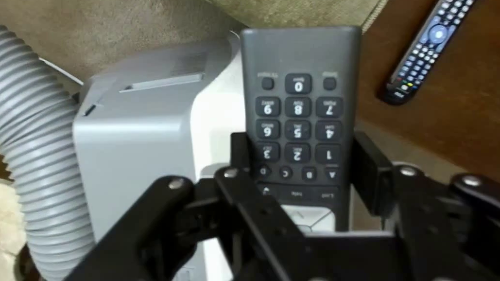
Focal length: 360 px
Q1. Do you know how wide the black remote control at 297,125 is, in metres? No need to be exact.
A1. Approximately 0.05 metres.

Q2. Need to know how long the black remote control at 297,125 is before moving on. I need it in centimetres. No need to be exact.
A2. Approximately 8 centimetres.

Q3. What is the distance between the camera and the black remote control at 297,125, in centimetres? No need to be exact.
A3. Approximately 15 centimetres.

